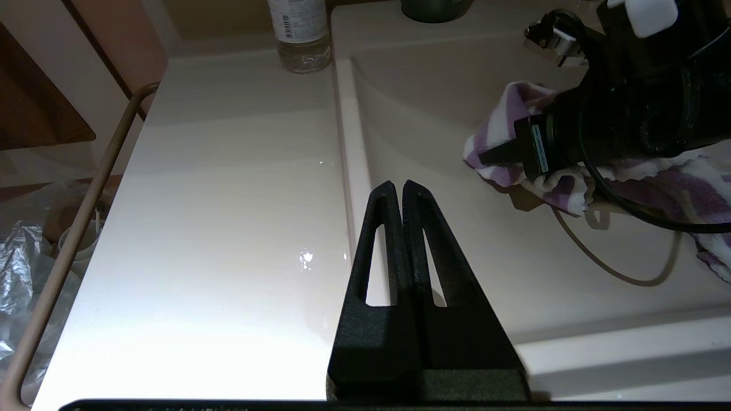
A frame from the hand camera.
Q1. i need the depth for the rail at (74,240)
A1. 31.2 cm

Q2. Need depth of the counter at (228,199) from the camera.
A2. 34.3 cm

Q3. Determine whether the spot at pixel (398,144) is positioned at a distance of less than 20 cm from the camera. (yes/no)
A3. No

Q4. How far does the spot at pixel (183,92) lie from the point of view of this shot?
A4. 45.0 cm

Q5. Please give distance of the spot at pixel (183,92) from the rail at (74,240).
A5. 22.0 cm

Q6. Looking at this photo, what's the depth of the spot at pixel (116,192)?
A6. 36.3 cm

